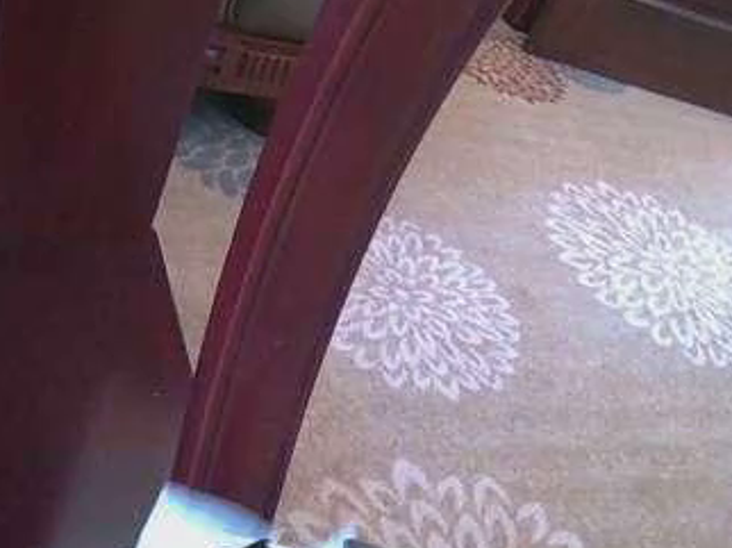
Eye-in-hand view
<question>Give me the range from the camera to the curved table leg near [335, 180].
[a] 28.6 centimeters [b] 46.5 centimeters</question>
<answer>[b]</answer>
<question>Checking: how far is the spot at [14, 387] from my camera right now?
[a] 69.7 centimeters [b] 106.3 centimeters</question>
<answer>[a]</answer>
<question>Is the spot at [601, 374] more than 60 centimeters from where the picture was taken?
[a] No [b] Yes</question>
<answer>[b]</answer>
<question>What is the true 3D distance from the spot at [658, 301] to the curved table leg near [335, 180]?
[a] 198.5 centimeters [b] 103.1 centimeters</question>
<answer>[b]</answer>
